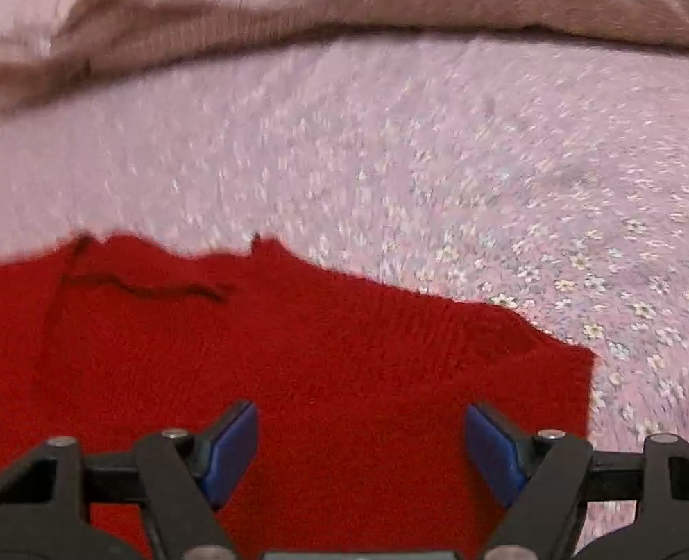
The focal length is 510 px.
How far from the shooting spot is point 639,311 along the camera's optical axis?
21.9 cm

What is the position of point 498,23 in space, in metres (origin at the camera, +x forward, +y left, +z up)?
(0.482, -0.161, 0.272)

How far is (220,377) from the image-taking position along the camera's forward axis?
0.715 ft

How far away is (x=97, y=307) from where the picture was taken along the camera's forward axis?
0.859 ft

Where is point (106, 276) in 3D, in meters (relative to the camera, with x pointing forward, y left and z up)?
(0.278, 0.138, 0.002)

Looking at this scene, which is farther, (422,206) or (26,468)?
(422,206)

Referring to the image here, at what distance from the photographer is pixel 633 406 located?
0.184 m

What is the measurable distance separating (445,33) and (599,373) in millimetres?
432

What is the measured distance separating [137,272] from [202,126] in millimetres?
193

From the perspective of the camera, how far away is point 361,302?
23.3cm

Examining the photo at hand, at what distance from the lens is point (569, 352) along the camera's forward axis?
183 mm

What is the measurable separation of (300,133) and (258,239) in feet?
0.479

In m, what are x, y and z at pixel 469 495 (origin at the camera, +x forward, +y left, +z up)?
(0.153, -0.040, -0.069)

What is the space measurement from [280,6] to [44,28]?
1.063 feet

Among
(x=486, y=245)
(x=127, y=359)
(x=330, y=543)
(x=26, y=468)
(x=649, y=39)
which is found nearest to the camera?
(x=26, y=468)

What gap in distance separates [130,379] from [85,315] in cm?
6.1

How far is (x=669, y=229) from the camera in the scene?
0.841 feet

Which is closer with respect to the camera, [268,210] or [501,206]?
[501,206]

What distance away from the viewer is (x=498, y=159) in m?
0.328

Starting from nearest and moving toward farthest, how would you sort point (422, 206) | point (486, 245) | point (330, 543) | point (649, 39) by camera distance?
point (330, 543)
point (486, 245)
point (422, 206)
point (649, 39)

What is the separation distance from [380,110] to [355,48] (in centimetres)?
15.2

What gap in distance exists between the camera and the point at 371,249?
28.0 cm

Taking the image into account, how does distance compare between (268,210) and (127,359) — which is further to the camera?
(268,210)
